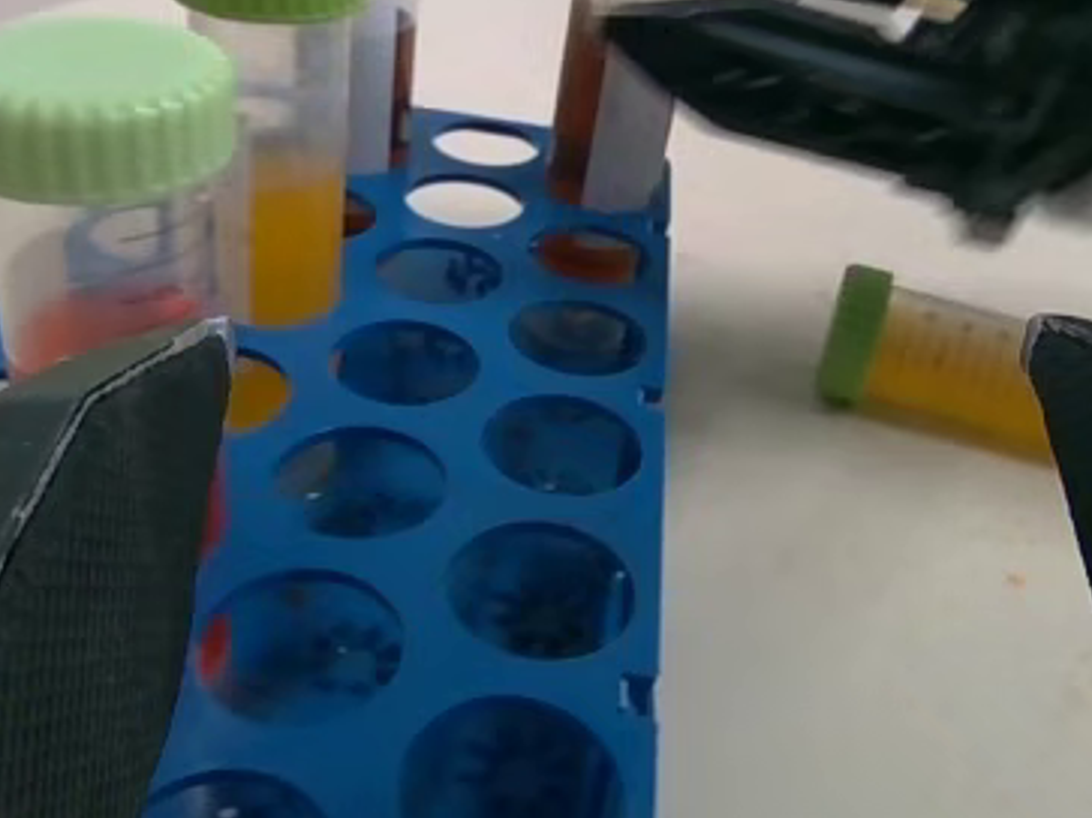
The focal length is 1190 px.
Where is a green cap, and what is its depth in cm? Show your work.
Position in the image: (855, 338)
Endpoints: (836, 400), (872, 269)
Size in pixels = √((872 - 836)² + (400 - 269)²) = 136 px
True size ≈ 3.4 cm
Depth = focal length · true size / size in pixels = 1190 · 3.4 / 136 = 29.8 cm
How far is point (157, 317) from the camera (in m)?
0.158
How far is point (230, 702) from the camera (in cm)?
16.1
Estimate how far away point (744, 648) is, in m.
0.222
